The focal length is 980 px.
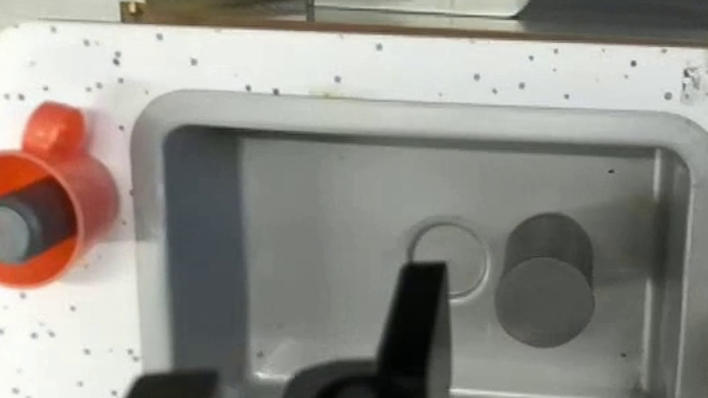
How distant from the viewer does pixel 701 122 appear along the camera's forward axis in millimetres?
384

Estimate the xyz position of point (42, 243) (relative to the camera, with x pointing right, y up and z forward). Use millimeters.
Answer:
(-117, -17, 411)

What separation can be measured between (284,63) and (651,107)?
0.154 m

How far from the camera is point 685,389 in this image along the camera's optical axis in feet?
1.330

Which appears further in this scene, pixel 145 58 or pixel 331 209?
pixel 331 209

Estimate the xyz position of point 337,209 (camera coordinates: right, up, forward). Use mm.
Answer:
(-7, -5, 502)

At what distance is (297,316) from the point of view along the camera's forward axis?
522 millimetres

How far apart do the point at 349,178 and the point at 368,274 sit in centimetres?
5.0

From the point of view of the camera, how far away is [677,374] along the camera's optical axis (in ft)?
1.331

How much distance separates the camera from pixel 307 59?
0.421 m

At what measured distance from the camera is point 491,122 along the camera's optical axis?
1.325 ft

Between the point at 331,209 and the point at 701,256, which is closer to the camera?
the point at 701,256

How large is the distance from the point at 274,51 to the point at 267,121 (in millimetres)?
29

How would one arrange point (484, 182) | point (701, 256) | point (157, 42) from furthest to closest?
point (484, 182)
point (157, 42)
point (701, 256)

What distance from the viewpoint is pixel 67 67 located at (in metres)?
0.449

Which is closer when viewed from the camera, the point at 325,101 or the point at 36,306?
the point at 325,101

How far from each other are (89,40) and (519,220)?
20.8cm

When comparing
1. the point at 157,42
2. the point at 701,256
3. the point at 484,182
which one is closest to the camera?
the point at 701,256

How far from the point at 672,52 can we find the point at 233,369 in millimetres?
272

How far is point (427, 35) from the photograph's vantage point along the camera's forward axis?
41.2 centimetres

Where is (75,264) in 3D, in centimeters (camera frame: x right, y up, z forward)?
(-11.0, -2.7, 43.3)

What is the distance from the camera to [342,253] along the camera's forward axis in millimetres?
507

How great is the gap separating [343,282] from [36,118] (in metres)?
0.165
